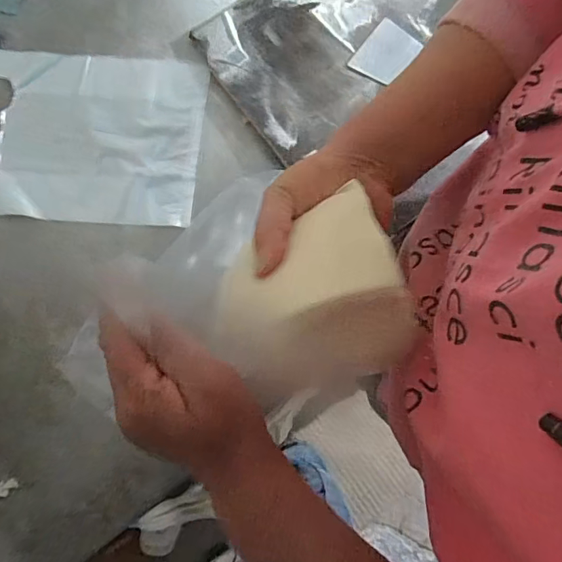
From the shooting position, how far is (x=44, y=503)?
0.49 meters

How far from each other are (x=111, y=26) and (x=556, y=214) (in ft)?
1.97

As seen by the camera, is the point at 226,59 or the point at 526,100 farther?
the point at 226,59

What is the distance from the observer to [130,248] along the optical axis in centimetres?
52.1

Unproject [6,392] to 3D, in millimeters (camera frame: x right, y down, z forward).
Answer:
(-300, 119, 510)

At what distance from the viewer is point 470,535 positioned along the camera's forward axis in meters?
0.20

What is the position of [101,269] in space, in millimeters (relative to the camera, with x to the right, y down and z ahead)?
(-204, -15, 518)

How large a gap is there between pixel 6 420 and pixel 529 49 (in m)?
0.58

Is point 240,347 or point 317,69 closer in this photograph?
point 240,347

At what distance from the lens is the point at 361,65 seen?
21.91 inches

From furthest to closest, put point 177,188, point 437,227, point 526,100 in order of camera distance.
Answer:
point 177,188 → point 437,227 → point 526,100

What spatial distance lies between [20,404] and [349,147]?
1.474 ft

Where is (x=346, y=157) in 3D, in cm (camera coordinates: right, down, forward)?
(4.3, -8.2, 29.2)

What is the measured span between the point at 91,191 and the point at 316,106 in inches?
11.44

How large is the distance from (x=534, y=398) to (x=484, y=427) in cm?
2.7

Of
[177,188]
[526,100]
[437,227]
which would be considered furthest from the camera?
[177,188]

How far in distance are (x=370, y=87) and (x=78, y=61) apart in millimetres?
372

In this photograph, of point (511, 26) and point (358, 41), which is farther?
point (358, 41)

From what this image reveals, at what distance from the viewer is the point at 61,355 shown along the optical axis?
1.689ft

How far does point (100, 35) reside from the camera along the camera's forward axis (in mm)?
569

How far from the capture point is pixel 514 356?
0.19m

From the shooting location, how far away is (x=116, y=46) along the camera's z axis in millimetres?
565

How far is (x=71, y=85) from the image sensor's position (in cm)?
55.5
